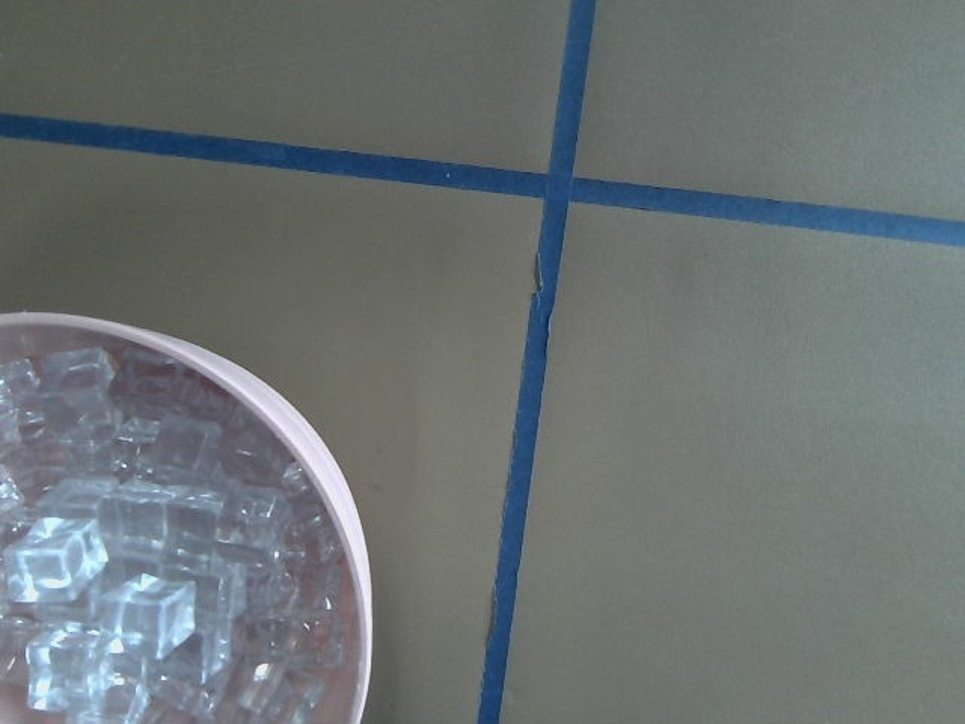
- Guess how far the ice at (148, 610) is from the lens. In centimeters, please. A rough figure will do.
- That's 25 cm.
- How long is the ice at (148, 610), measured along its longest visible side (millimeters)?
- It's about 35 mm long.
